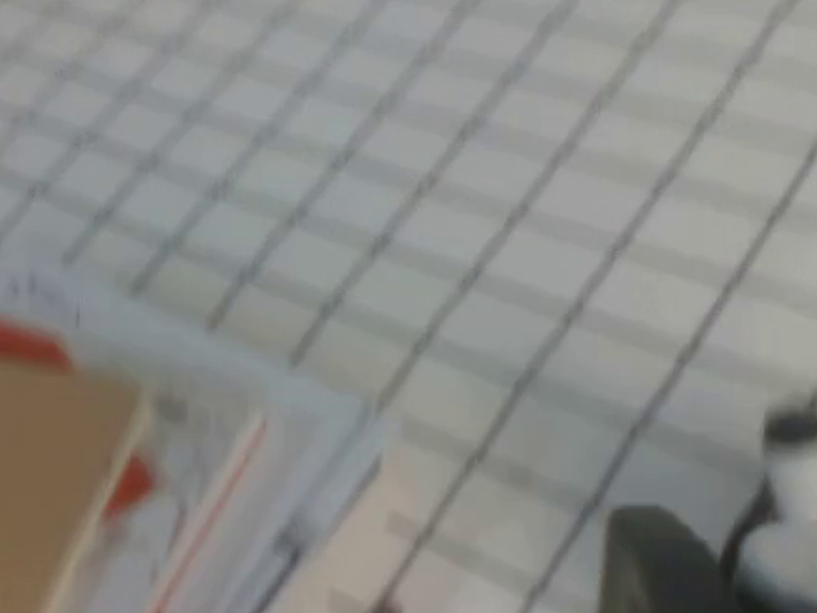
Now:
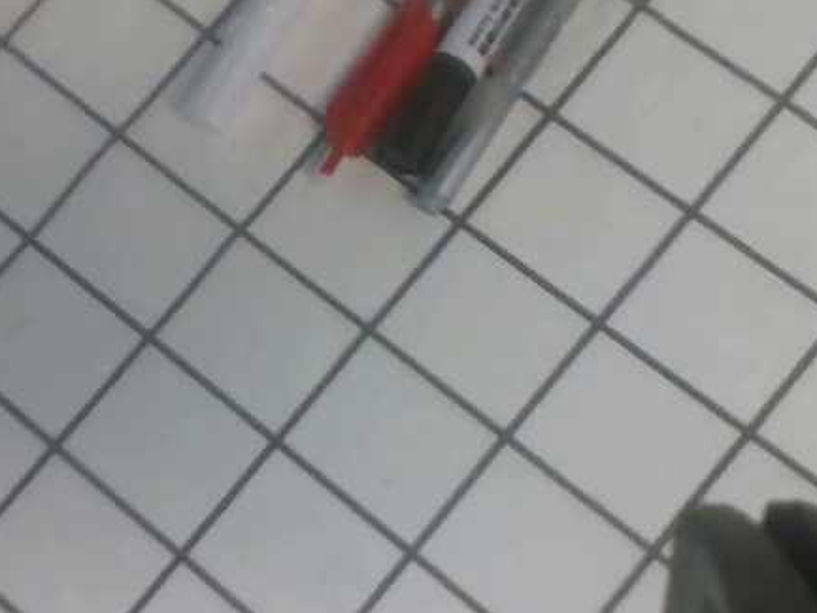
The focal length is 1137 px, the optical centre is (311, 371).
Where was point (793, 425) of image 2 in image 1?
out of view
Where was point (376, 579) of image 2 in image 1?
out of view
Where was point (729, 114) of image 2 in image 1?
out of view
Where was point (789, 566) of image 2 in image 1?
on the gripper
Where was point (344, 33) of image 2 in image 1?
out of view
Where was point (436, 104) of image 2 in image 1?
out of view
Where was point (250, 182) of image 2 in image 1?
out of view
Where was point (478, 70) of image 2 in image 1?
out of view
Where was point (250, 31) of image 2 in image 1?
out of view
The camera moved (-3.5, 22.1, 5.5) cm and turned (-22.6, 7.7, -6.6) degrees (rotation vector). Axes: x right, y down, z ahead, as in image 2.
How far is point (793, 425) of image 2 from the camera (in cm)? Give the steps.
Match in image 1: out of view, so can't triangulate
Estimated depth ≈ 30.5 cm
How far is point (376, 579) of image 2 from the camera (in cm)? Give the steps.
Match in image 1: out of view, so can't triangulate
Estimated depth ≈ 31.1 cm
